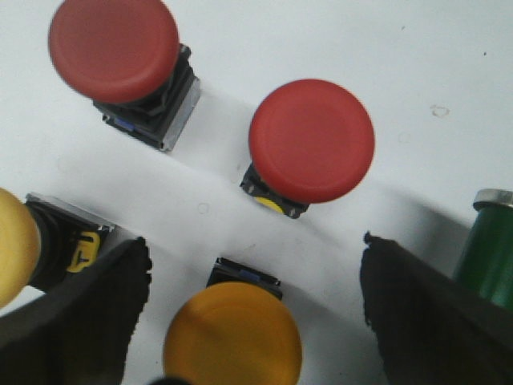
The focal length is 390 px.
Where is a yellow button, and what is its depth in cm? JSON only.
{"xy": [234, 336], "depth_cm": 10.7}
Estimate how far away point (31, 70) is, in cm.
19.1
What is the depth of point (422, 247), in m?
0.189
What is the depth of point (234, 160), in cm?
19.0
